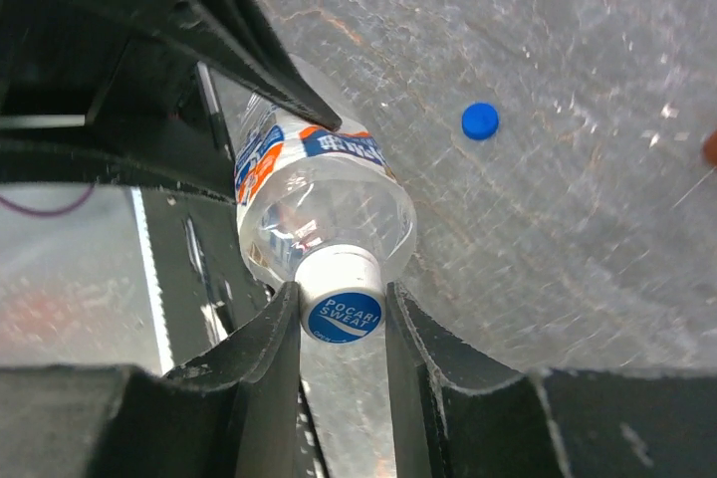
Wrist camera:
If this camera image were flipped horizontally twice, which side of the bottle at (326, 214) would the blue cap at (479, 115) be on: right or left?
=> Right
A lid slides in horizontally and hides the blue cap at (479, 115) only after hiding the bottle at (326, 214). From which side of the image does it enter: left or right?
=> Left
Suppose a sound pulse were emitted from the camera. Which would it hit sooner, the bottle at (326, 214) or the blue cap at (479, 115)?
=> The bottle
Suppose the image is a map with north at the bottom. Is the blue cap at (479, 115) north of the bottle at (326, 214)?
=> No
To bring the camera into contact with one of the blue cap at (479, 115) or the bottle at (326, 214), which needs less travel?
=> The bottle
